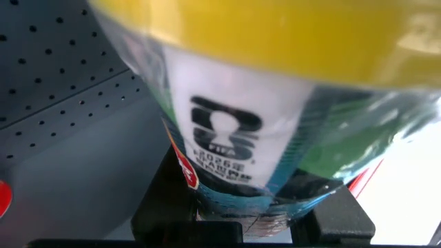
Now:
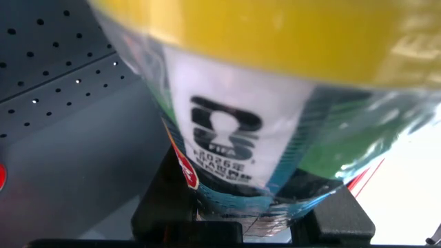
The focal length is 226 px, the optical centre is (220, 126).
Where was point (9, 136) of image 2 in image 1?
[15, 157]
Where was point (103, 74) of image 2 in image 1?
[105, 96]
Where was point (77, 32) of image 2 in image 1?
[81, 58]
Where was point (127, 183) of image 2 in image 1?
[127, 200]
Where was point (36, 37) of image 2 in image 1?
[44, 65]
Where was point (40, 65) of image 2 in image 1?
[48, 90]
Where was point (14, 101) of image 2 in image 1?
[21, 124]
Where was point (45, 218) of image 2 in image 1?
[49, 236]
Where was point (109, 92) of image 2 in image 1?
[111, 112]
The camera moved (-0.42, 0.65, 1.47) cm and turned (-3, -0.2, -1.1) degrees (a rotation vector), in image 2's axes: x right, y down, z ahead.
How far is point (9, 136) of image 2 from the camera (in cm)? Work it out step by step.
Match in image 1: (15, 157)
Lens distortion: small
Corrected for the turn = (15, 157) rotated by (3, 0.2, 1.1) degrees = (17, 141)
Parallax in x = 17 − 9 = 8 px, too small to triangulate
Depth ≈ 25.1 cm
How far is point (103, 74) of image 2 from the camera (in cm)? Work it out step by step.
Match in image 1: (105, 96)
Lens distortion: small
Corrected for the turn = (105, 96) rotated by (3, 0.2, 1.1) degrees = (106, 82)
Parallax in y = 82 − 74 = 8 px, too small to triangulate
Depth ≈ 29.0 cm
